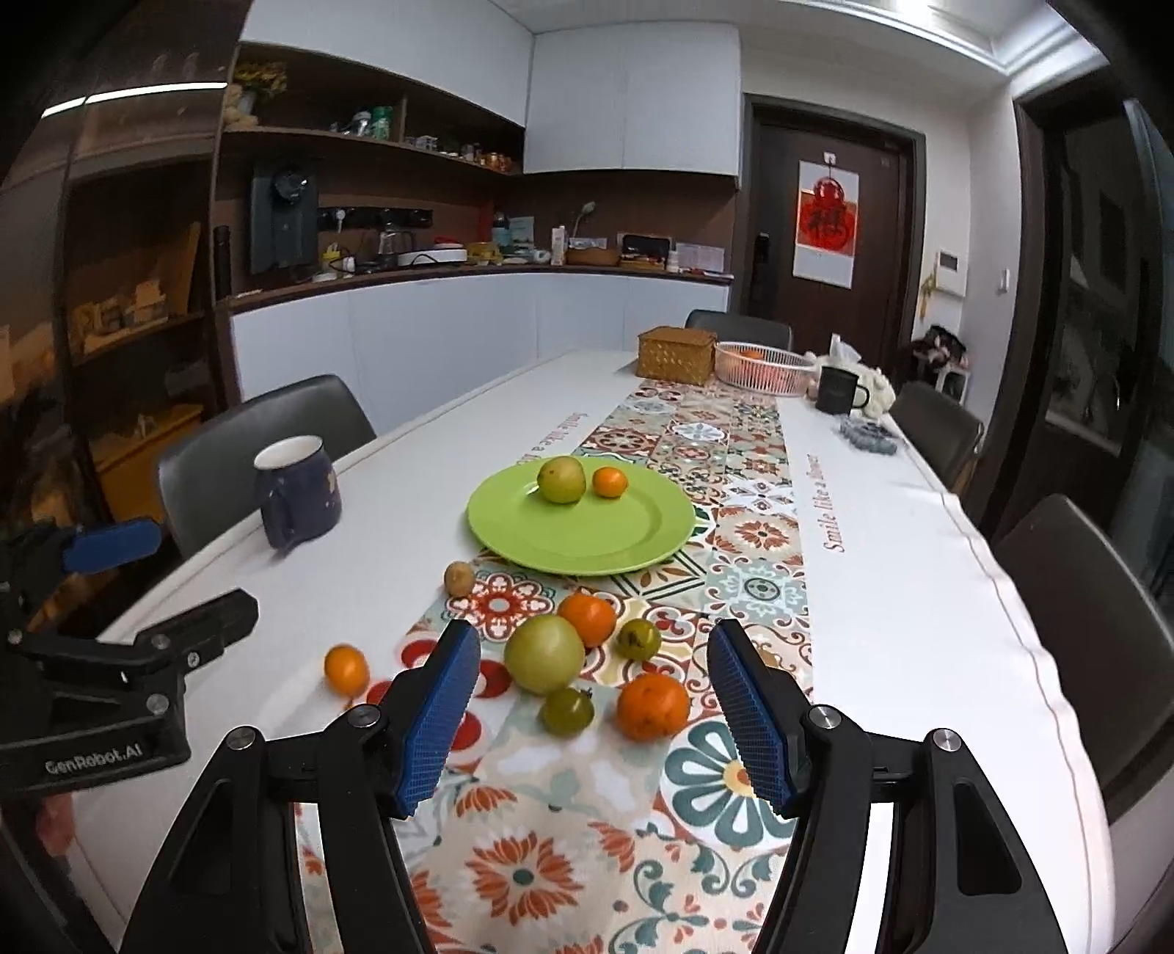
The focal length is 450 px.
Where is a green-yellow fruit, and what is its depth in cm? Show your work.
Location: (560, 475)
Endpoints: (538, 484), (585, 476)
Span in the image = sqrt((585 - 538)**2 + (484 - 476)**2) = 48 px
Actual span ~ 4.7 cm
Distance = focal length * actual span / span in the image = 450 * 4.7 / 48 = 44.1 cm
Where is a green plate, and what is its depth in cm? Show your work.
Location: (588, 538)
Endpoints: (468, 516), (694, 516)
Span in the image = 694 - 468 = 226 px
Actual span ~ 21.6 cm
Distance = focal length * actual span / span in the image = 450 * 21.6 / 226 = 43.0 cm
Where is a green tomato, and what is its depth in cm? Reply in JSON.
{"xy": [569, 710], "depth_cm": 23.7}
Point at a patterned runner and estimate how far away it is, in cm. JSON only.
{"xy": [596, 842], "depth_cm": 18.4}
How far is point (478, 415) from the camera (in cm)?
72.7
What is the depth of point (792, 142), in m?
1.641
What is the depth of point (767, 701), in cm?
8.1
